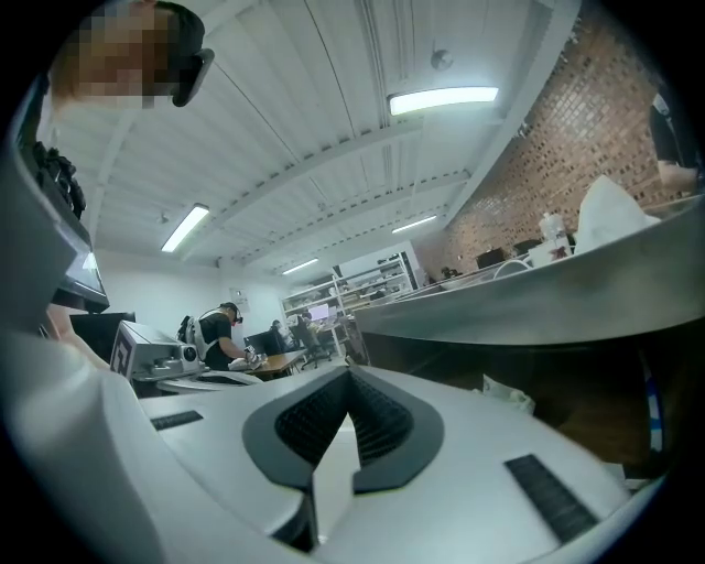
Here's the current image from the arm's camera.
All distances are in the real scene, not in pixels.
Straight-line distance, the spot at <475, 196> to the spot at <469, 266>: 1.56 metres.
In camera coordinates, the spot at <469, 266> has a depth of 3.37 metres.
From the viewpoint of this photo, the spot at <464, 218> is 3.12 metres away.
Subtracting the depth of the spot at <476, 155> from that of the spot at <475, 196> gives 0.48 metres.
